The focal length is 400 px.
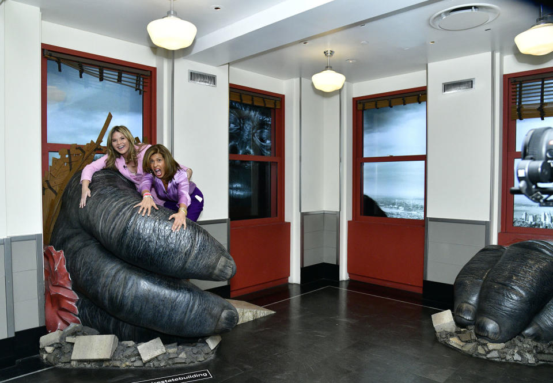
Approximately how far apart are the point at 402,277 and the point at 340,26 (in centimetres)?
343

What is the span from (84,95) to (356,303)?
3.74 metres

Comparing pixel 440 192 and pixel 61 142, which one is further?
pixel 440 192

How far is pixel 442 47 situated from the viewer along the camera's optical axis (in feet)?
14.5

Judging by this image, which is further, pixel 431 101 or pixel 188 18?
pixel 431 101

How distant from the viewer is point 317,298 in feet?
16.5

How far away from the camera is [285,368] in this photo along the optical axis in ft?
10.0

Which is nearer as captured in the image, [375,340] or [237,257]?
[375,340]

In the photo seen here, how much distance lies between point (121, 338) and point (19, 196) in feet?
4.66

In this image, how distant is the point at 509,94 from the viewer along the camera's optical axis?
4629 millimetres

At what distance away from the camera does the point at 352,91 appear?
6.05 m

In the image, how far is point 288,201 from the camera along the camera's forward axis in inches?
228

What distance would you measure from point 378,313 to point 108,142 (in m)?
3.24

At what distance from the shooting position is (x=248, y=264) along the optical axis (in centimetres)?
527

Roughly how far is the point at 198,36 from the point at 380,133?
118 inches

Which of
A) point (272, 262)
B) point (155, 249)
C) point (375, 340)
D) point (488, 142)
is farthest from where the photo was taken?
point (272, 262)

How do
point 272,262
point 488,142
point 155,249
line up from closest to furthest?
point 155,249
point 488,142
point 272,262

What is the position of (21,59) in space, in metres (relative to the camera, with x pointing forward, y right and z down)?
(3.27, -2.07, -1.07)

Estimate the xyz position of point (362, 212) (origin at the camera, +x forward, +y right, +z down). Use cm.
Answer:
(604, 129, 32)

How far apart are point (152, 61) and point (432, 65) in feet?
10.9

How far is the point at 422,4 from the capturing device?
329cm

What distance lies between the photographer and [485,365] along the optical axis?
10.2ft

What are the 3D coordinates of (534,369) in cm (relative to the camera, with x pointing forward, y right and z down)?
(305, 195, 135)
